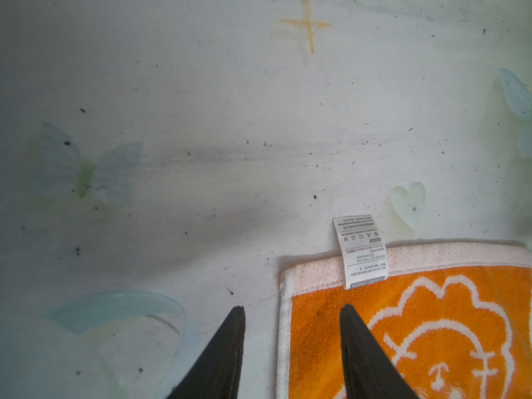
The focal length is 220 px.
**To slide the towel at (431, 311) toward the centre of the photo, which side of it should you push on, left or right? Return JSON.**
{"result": "right"}

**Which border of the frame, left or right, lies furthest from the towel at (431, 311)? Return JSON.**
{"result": "left"}

